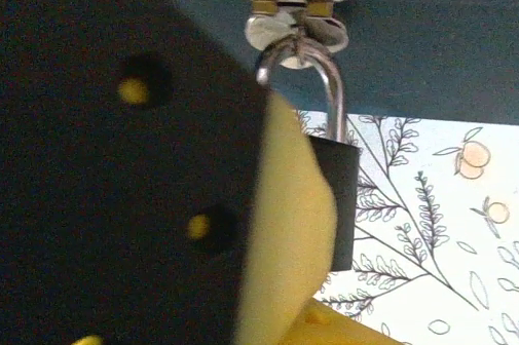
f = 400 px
Along the camera's depth axis, the padlock at pixel [341, 199] relative to the leaf-printed table cloth at pixel [514, 263] is closer.
Taking the padlock at pixel [341, 199] as reference, the blue tin at pixel [452, 37] appears on the right side in the photo.
Carrying the padlock at pixel [341, 199] to the leaf-printed table cloth at pixel [514, 263] means a horizontal move to the right in the frame.
For the leaf-printed table cloth at pixel [514, 263] versus the blue tin at pixel [452, 37] in the camera frame, the vertical direction is down.
